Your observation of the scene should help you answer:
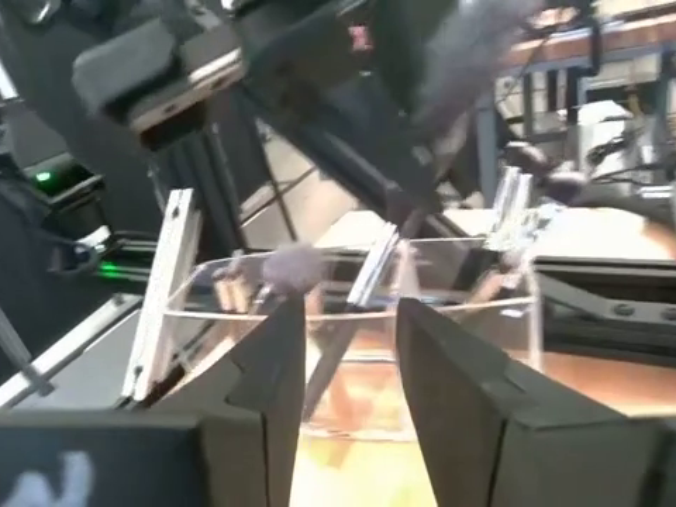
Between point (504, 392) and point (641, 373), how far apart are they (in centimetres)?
21.9

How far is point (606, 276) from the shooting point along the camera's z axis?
0.944 feet

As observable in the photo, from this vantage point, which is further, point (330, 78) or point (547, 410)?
point (330, 78)

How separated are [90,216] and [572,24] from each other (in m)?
1.311

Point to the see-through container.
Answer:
(342, 288)

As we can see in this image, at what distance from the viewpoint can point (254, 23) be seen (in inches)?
5.97

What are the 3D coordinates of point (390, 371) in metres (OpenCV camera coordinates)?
(0.027, 0.062, 0.242)

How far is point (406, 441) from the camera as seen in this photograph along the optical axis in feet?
0.747

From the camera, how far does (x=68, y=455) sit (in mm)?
32

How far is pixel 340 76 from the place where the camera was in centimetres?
16.4

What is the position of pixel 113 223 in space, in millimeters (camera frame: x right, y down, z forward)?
(-256, -35, 500)

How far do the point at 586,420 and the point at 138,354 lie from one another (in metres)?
0.301

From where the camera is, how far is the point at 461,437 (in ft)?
0.243

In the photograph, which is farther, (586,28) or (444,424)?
(586,28)

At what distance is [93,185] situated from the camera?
1.557ft

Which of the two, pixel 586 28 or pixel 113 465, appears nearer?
pixel 113 465

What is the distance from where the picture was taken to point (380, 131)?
17.4 cm

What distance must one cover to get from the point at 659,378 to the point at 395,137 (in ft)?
0.603
